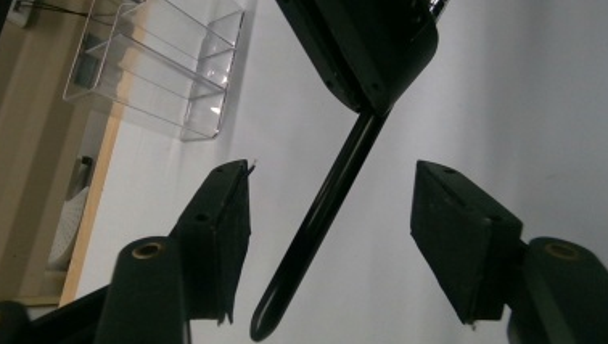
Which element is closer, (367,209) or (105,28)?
(367,209)

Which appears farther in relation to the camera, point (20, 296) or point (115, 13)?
point (20, 296)

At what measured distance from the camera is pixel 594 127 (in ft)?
0.465

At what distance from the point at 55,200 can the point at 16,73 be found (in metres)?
0.459

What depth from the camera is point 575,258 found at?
0.204 ft

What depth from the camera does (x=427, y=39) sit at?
0.086 m

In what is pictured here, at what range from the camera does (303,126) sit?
0.237 meters

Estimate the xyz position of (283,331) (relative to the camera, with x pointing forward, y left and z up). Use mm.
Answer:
(207, 12, -95)

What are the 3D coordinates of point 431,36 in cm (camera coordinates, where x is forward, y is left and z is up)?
(8.7, -3.2, 3.4)

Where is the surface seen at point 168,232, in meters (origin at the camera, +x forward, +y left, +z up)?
(0.303, 0.120, -0.053)

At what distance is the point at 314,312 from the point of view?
19.8 centimetres

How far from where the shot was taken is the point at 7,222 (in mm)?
1131

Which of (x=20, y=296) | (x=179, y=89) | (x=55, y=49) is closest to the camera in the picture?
(x=179, y=89)

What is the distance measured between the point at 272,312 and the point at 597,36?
171 mm

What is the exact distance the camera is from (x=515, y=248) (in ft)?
0.215

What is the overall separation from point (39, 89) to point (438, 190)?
151.2 centimetres

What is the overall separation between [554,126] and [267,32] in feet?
0.706

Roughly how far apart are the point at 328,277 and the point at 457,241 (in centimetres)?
13.2

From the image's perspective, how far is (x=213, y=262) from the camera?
7.0 centimetres

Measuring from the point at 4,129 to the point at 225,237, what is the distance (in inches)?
56.97

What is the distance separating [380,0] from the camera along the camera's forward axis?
78 mm

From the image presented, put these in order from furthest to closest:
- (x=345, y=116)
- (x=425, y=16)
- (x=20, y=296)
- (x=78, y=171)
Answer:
1. (x=78, y=171)
2. (x=20, y=296)
3. (x=345, y=116)
4. (x=425, y=16)

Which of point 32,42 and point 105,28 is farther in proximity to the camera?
point 32,42
